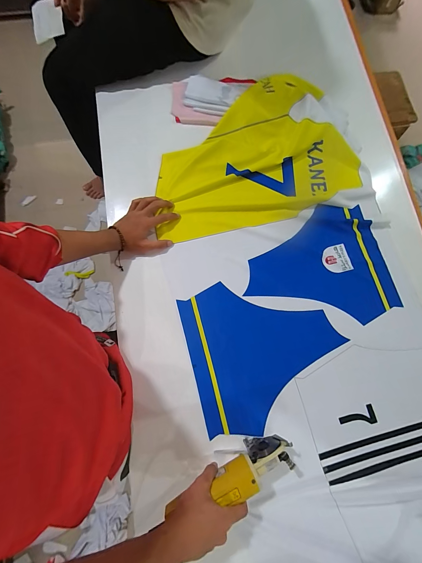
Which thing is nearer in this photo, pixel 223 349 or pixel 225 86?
pixel 223 349

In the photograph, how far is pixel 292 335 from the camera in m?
0.565

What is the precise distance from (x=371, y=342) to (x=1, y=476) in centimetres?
64.3

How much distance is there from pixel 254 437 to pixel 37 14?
4.118ft

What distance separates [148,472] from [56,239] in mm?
487

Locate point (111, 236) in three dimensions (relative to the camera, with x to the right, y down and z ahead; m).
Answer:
(-0.218, -0.098, 0.544)

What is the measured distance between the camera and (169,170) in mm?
620

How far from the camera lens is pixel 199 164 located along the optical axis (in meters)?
0.622

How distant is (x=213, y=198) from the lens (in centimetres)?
61.5

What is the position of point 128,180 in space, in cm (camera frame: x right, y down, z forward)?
(-33.9, -41.4, 101.4)

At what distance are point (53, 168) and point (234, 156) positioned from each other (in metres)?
1.390

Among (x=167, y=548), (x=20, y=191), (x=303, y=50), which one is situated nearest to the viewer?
(x=167, y=548)

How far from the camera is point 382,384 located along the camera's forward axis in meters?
0.540

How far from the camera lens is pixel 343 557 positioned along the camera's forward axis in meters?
0.471

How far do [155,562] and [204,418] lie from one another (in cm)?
21.5

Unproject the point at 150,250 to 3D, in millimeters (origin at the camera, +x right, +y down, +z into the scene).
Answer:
(-143, -74, 582)

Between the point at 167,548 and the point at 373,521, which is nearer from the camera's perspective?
the point at 167,548

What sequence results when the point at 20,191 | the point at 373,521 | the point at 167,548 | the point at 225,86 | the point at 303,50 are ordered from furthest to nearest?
the point at 20,191 > the point at 303,50 > the point at 225,86 > the point at 373,521 > the point at 167,548

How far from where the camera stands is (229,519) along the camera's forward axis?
393 mm

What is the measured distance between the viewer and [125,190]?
1056mm

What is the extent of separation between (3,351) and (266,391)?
1.581 ft

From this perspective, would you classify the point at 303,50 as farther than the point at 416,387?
Yes

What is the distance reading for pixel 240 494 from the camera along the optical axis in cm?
41.1
